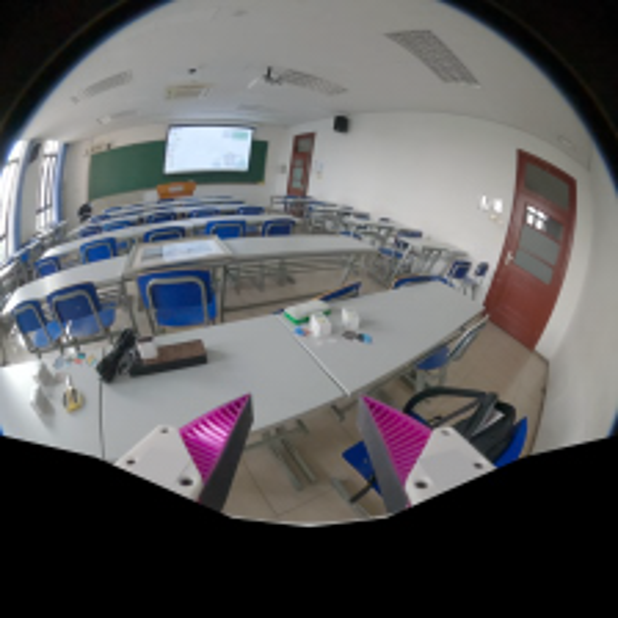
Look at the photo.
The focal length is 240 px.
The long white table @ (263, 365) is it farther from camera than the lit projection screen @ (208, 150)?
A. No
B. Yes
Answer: A
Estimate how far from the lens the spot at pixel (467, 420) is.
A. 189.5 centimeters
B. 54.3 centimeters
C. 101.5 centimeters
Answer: B
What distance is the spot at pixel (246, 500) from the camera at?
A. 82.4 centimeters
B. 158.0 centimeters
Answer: A
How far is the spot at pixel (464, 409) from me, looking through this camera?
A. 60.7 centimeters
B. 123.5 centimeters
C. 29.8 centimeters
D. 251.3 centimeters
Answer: A
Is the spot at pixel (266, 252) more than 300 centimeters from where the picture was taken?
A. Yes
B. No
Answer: B
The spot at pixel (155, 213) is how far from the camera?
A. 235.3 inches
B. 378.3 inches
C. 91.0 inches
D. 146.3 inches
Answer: C
